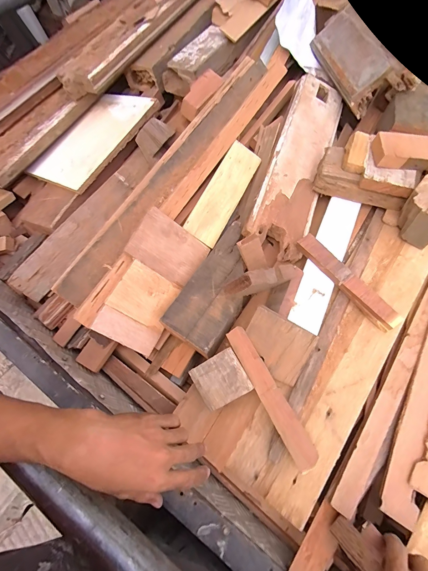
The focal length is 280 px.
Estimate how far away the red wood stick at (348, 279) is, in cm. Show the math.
Endpoints: (300, 239), (394, 327)
True span ≈ 24.0 cm
Span in the image = √((394 − 300)² + (327 − 239)²) = 129 px
Distance from the camera = focal length × true span ÷ span in the image = 280 × 24.0 ÷ 129 = 52.1 cm
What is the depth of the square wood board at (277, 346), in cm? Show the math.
Endpoints: (246, 328), (305, 363)
True span ≈ 11.6 cm
Span in the image = √((305 − 246)² + (363 − 328)²) = 69 px
Distance from the camera = focal length × true span ÷ span in the image = 280 × 11.6 ÷ 69 = 47.1 cm
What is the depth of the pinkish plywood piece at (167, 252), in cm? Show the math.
Endpoints: (137, 227), (195, 270)
True span ≈ 14.0 cm
Span in the image = √((195 − 137)² + (270 − 227)²) = 72 px
Distance from the camera = focal length × true span ÷ span in the image = 280 × 14.0 ÷ 72 = 54.4 cm
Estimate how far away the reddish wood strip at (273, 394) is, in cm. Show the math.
Endpoints: (235, 328), (312, 467)
True span ≈ 24.9 cm
Span in the image = √((312 − 235)² + (467 − 328)²) = 159 px
Distance from the camera = focal length × true span ÷ span in the image = 280 × 24.9 ÷ 159 = 43.8 cm
